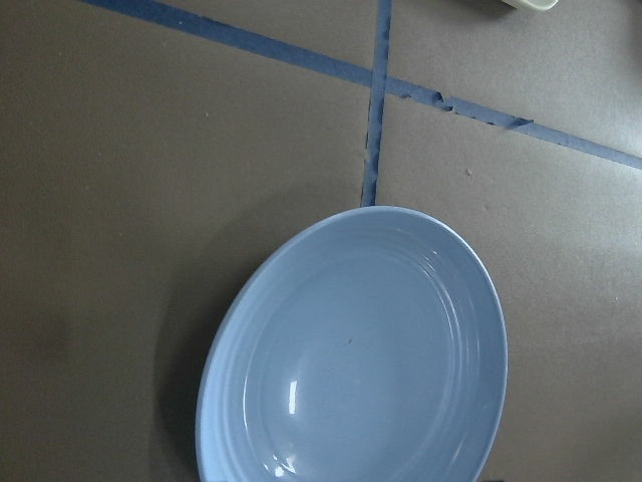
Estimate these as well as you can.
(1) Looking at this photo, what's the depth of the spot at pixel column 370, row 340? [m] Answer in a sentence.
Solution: Relative to the camera, the spot at pixel column 370, row 340 sits at a depth of 0.274m.
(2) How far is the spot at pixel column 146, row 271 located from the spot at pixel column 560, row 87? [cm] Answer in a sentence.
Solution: Going straight from the spot at pixel column 146, row 271 to the spot at pixel column 560, row 87 covers 33.0cm.
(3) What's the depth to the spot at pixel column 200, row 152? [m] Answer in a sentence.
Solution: In this image, the depth of the spot at pixel column 200, row 152 is roughly 0.223m.
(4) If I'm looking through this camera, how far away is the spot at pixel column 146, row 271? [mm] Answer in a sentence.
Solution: In camera coordinates, the spot at pixel column 146, row 271 has a depth of 213mm.
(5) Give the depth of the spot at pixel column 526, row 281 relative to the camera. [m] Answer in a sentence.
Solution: Relative to the camera, the spot at pixel column 526, row 281 sits at a depth of 0.349m.
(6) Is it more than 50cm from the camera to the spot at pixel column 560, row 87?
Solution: no
